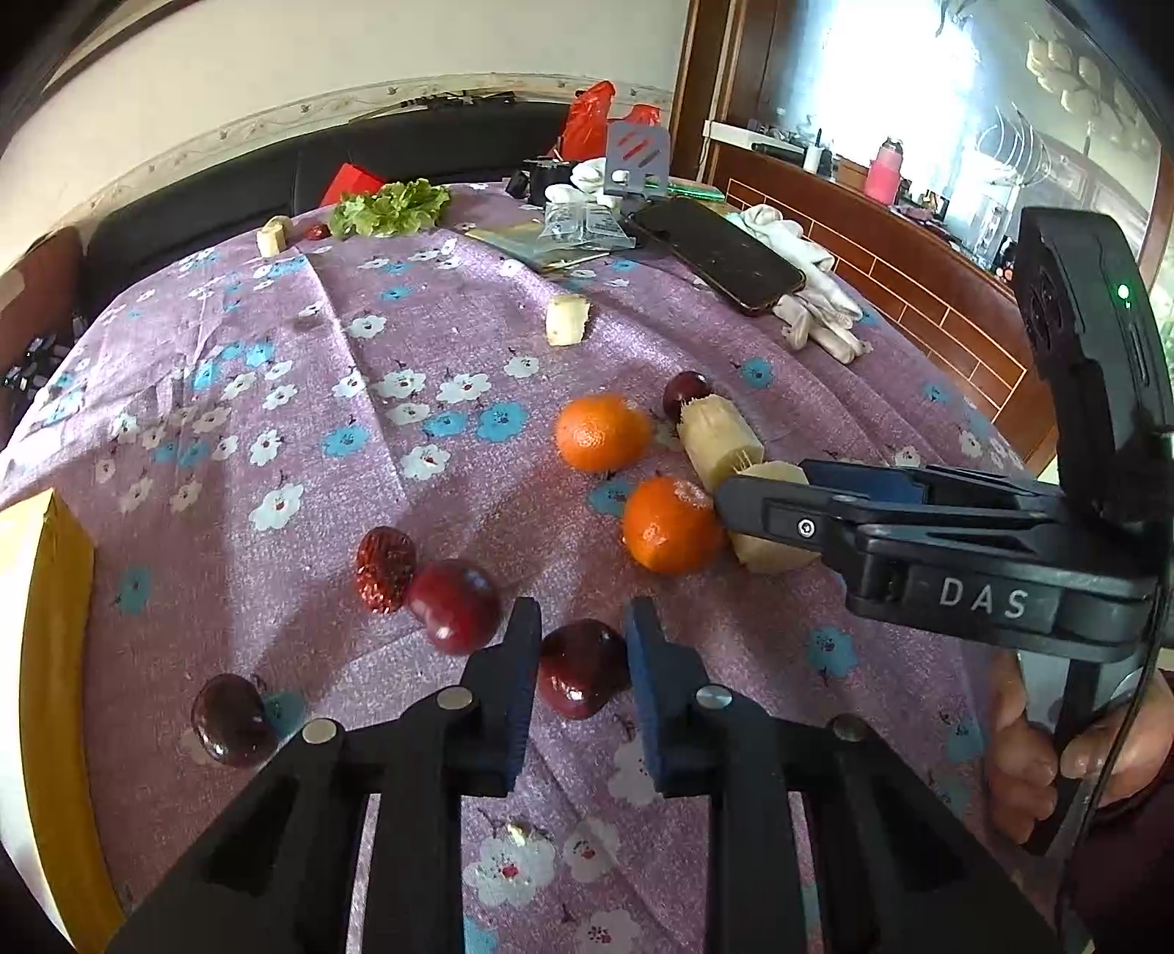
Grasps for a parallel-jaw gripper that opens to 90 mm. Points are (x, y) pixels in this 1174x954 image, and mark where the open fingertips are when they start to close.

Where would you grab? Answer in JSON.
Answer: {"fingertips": [[538, 449], [662, 454]]}

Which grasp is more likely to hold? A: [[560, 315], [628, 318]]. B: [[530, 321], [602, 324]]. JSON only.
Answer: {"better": "B", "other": "finger_hits_object"}

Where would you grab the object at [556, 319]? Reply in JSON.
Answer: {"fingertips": [[528, 324], [605, 331]]}

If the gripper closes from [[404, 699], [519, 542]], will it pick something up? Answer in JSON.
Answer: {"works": true}

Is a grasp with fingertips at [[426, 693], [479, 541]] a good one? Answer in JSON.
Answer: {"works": true}

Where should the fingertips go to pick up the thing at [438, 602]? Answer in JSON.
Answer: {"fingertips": [[407, 658], [468, 553]]}

